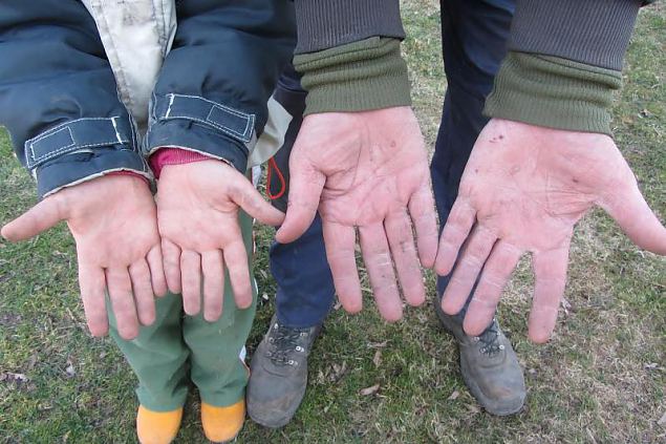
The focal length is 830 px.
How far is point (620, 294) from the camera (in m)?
1.314
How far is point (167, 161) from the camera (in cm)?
82.8
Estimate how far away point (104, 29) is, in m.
0.812
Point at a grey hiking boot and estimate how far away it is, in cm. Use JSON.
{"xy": [488, 366], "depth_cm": 117.8}
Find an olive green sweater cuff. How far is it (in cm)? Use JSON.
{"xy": [553, 92], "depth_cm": 84.1}
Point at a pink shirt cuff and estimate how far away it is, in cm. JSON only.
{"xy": [174, 159], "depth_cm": 82.5}
